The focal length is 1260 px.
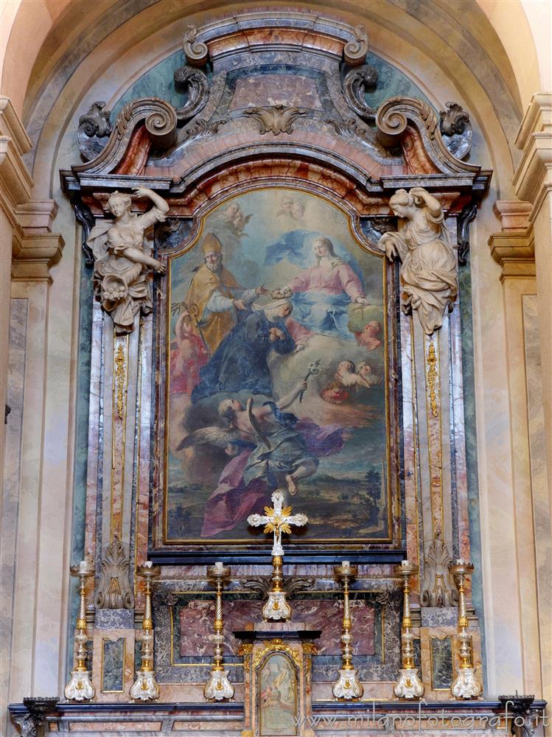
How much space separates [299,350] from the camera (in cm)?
1047

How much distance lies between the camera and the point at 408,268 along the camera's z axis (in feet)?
34.1

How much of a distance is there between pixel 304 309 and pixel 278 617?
8.76 feet

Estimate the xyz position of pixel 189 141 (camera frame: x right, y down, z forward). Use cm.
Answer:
(-75, -196, 1083)

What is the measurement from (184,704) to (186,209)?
4.12 meters

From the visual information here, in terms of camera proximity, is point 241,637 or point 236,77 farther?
point 236,77

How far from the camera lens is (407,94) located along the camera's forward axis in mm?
11078

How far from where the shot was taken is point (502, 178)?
35.3ft

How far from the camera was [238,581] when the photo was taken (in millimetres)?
9906

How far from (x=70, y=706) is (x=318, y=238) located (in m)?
4.33

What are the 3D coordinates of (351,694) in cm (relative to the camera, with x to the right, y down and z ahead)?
(56, 241, 927)

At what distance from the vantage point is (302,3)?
1119 cm

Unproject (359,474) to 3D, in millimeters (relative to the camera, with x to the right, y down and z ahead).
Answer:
(675, 864, 10180)

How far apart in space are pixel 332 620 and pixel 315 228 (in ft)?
10.8

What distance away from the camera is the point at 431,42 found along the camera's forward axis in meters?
11.1

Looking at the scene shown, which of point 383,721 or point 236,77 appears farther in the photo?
point 236,77

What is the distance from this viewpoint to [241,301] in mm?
10586

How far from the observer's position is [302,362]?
10.4 m

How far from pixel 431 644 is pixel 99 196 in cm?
455

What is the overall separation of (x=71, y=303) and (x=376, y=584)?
3433mm
